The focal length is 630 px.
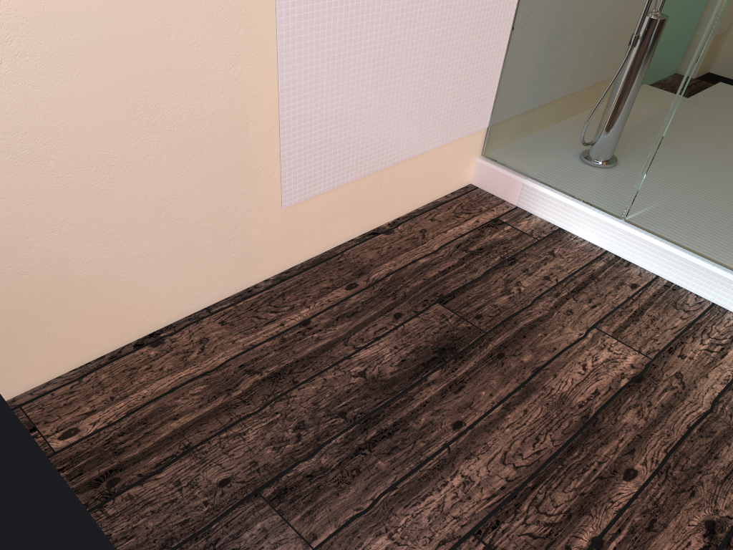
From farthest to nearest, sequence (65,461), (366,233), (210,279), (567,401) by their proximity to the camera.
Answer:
(366,233) > (210,279) > (567,401) > (65,461)

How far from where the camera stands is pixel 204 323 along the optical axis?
1.99 meters

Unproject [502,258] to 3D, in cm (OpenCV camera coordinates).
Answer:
(51, -16, 236)

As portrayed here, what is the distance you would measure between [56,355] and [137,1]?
95cm

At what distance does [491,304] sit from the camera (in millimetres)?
2148

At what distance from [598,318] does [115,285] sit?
1.52 meters

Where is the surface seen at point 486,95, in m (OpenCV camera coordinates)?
(0.47, -0.80, 2.48)

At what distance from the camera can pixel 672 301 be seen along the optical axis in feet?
7.29

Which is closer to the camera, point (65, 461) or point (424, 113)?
point (65, 461)

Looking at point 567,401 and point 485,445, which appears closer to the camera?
point 485,445

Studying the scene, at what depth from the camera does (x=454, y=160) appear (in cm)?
259

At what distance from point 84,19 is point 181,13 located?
0.73 feet

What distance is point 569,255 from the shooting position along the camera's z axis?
7.88 ft

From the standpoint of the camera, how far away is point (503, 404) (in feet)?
5.95

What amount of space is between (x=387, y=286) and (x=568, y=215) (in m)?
0.84

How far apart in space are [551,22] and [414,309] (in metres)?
1.12

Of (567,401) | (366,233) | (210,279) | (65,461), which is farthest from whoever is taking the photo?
(366,233)

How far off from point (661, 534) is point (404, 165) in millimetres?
1468

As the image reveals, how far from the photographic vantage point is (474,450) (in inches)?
66.4

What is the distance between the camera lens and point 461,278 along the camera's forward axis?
7.38ft

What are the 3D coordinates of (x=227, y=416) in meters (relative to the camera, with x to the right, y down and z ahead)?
(-0.37, 0.31, 1.72)

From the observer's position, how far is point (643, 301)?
2212 millimetres

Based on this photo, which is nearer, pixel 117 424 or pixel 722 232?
pixel 117 424
